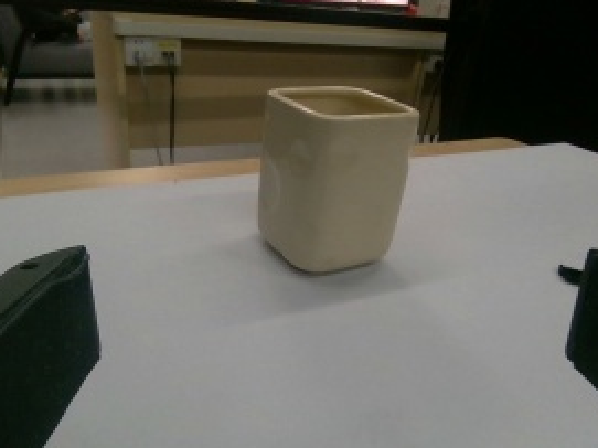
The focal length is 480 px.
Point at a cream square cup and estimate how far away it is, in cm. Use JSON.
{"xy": [338, 131], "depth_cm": 26.9}
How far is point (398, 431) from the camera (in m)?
0.215
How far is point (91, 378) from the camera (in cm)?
22.5
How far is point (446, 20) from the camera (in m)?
1.469
